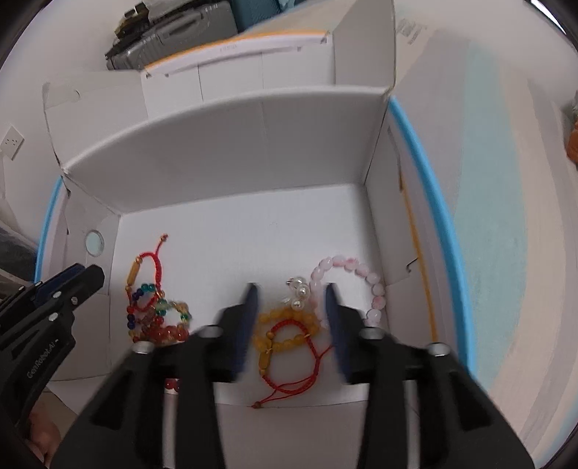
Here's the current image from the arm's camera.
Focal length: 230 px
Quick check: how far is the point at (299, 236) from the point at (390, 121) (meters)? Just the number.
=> 0.136
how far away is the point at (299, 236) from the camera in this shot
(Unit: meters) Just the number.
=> 0.223
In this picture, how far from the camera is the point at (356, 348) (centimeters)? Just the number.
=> 6.8
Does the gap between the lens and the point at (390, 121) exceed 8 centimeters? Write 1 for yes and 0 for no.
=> 1
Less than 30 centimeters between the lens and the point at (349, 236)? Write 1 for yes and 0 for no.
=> 1
